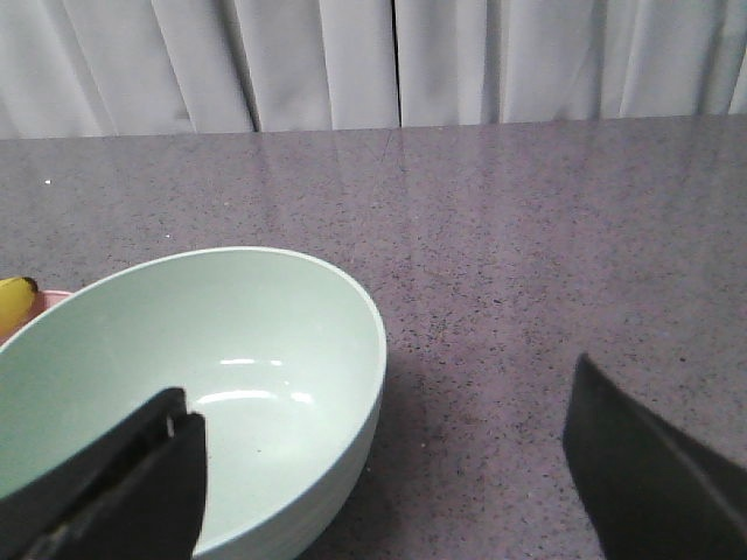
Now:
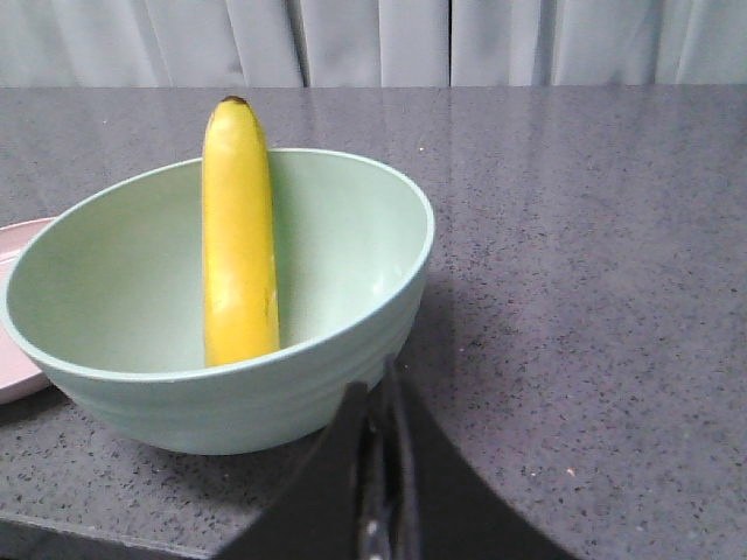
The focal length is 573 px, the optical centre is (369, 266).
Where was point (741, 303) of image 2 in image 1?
[691, 375]
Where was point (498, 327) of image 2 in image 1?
[458, 415]
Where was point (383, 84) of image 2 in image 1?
[334, 126]
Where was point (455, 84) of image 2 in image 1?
[406, 124]
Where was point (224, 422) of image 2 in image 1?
out of view
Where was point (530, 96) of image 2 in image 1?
[480, 136]
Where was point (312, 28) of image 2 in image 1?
[258, 75]
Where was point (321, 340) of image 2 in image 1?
[273, 516]
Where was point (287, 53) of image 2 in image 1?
[235, 99]
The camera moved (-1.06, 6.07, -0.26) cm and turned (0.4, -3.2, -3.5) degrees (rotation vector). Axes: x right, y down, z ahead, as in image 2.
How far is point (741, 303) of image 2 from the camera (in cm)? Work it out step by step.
Same point in image 1: (691, 375)
Lens distortion: small
With the camera's turn undone = (691, 375) rotated by (-0.4, 3.2, 3.5) degrees = (727, 404)
Disparity in y = 404 - 303 = 101 px
Pixels from centre = 404 - 266 = 138 px
Depth = (focal length * move down - pixels from centre * move ahead) / disparity = (573 * 6.07 - 138 * (-0.26)) / 101 = (3478.11 - (-35.88)) / 101 = 3513.99 / 101 = 34.8 cm
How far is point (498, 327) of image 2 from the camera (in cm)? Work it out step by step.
Same point in image 1: (458, 415)
Lens distortion: small
With the camera's turn undone = (458, 415) rotated by (-0.4, 3.2, 3.5) degrees = (482, 427)
Disparity in y = 427 - 327 = 100 px
Pixels from centre = 427 - 266 = 161 px
Depth = (focal length * move down - pixels from centre * move ahead) / disparity = (573 * 6.07 - 161 * (-0.26)) / 100 = (3478.11 - (-41.86)) / 100 = 3519.97 / 100 = 35.2 cm
